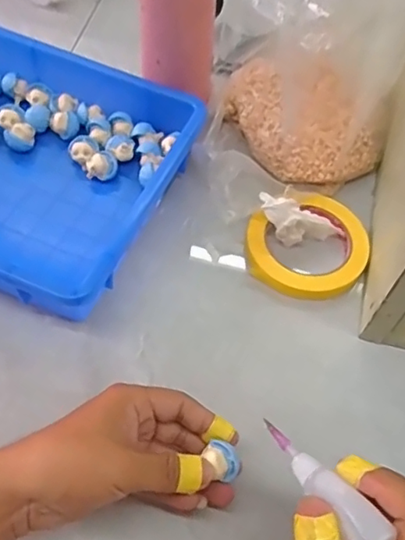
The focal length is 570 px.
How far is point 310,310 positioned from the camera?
0.50 meters

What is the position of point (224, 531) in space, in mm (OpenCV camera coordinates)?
(15, 185, 393)

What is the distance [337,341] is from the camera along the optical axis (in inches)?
19.00

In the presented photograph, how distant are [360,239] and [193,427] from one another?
0.788ft

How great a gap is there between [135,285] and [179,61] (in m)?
0.21

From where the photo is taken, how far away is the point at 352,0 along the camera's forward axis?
474mm

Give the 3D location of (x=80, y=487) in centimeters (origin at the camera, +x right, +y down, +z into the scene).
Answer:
(-7.2, 12.9, 33.3)

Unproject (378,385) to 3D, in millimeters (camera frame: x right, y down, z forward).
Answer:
(142, 94, 456)

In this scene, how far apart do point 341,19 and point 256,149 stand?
0.14m

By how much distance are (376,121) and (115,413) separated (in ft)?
1.31

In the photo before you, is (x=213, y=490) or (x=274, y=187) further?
(x=274, y=187)

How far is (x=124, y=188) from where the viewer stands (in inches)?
22.04

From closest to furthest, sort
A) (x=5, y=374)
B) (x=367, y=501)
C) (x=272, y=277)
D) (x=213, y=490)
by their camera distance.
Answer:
(x=367, y=501) < (x=213, y=490) < (x=5, y=374) < (x=272, y=277)

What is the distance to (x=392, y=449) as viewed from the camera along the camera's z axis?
1.395 ft

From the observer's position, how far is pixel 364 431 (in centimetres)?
43.1

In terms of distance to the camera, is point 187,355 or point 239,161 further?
point 239,161

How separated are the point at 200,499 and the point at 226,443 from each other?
4.0 centimetres

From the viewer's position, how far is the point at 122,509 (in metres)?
0.39

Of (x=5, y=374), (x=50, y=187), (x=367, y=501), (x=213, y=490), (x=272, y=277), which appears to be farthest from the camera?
(x=50, y=187)

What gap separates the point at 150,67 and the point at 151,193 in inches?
5.45

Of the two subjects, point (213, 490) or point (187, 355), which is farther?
point (187, 355)

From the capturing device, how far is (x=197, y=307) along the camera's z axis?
48.5cm

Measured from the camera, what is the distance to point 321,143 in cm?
56.0
